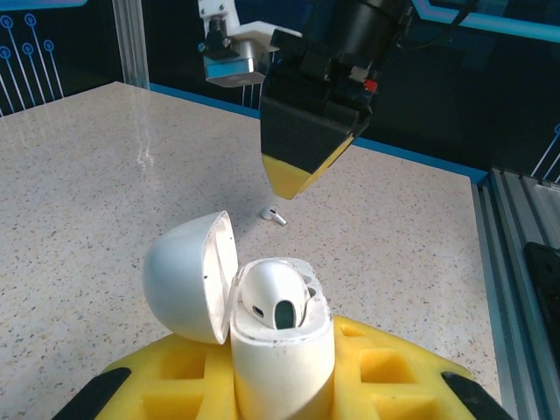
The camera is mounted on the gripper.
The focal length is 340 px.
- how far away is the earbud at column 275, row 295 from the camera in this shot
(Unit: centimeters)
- Roughly 6.2 cm.
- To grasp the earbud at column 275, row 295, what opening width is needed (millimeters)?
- roughly 13 mm
